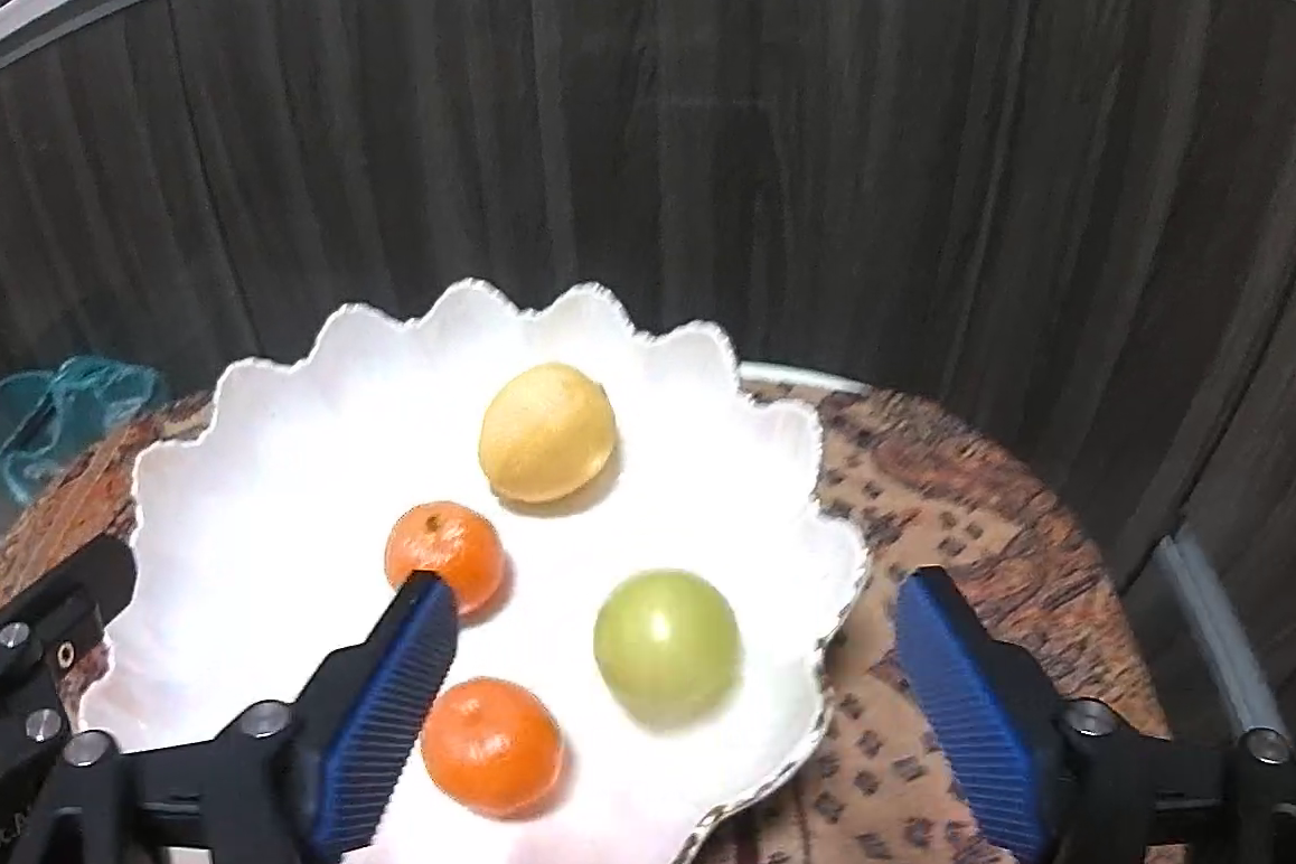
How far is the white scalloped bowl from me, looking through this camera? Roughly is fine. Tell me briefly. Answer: Roughly 0.26 m.
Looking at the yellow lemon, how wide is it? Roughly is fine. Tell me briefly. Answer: Approximately 0.06 m.
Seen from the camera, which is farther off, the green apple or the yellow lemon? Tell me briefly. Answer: The farther one is the yellow lemon.
